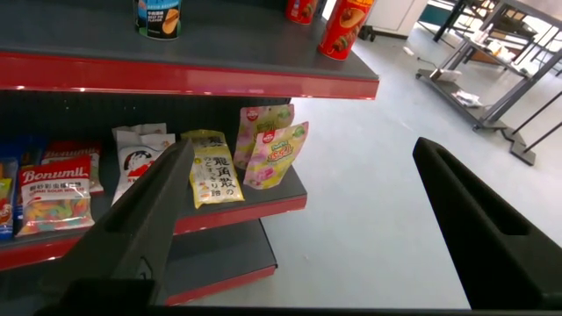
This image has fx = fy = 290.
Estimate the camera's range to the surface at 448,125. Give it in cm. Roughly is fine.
270 cm

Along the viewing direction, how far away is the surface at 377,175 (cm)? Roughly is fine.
193 cm

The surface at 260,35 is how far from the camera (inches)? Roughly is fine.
22 in

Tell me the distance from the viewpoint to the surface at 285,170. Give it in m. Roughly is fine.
0.88 m

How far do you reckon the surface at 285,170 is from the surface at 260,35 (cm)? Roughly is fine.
43 cm

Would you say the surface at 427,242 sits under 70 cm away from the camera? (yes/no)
no

